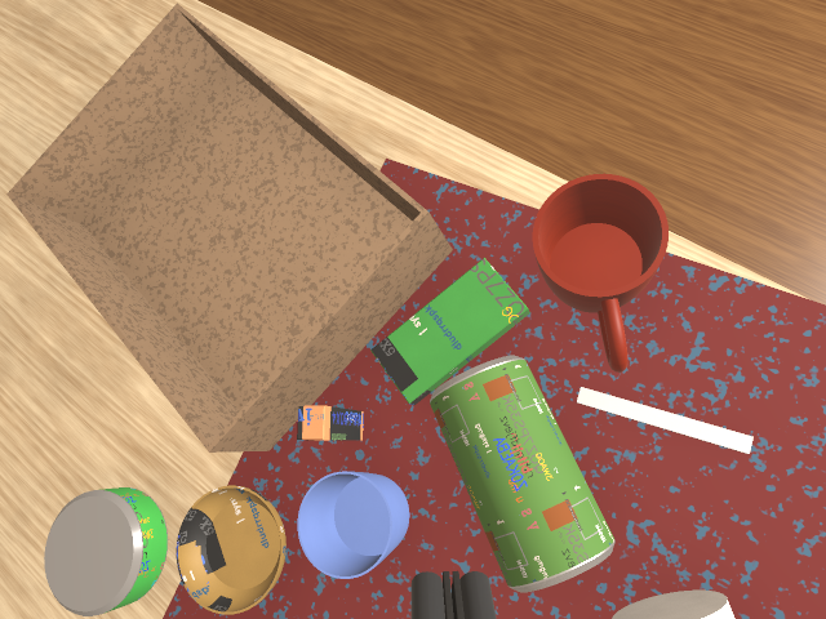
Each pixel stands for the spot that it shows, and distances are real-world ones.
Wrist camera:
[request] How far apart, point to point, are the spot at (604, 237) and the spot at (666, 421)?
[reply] 13 cm
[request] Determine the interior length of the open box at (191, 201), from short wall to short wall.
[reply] 27 cm
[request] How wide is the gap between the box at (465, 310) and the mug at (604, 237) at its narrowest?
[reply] 2 cm
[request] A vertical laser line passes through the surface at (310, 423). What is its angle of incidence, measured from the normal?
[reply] 0°
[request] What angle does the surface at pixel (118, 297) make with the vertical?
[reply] 0°
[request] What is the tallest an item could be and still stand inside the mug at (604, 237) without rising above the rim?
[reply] 6 cm
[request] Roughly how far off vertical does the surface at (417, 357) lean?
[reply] 90°
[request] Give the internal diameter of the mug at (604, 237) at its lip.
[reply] 7 cm
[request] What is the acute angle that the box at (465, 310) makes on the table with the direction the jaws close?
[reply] 36°
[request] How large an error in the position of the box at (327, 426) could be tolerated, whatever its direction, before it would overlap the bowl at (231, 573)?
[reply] 6 cm
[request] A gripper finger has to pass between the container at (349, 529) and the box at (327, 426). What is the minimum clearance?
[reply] 2 cm
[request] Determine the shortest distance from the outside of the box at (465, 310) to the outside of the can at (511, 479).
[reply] 1 cm
